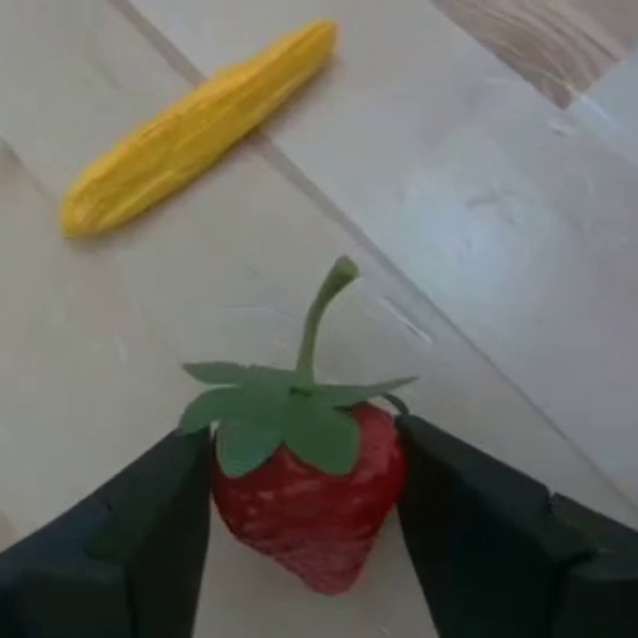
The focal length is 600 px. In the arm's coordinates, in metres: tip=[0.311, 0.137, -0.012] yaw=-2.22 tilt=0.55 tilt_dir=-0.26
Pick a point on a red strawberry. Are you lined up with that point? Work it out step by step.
Red strawberry: pixel (304, 498)
Spot straight below the gripper: (305, 439)
Error right in the picture ~ 0.002 m
Error up in the picture ~ -0.008 m
Picture right, in the arm's axes = (cos(yaw), sin(yaw)) = (cos(-2.22), sin(-2.22)) = (-0.605, -0.797)
Picture up, in the arm's axes = (-sin(yaw), cos(yaw)) = (0.797, -0.605)
Move = error right * picture right + error up * picture up = 0.002 * (-0.605, -0.797) + (-0.008) * (0.797, -0.605) = (-0.008, 0.003) m
New position = tip + move = (0.311, 0.137) + (-0.008, 0.003) = (0.303, 0.140) m
Length of the move = sqrt((-0.008)**2 + 0.003**2) = 0.009 m
Lined up (within 0.02 m)? 0.009 < 0.02, so yes
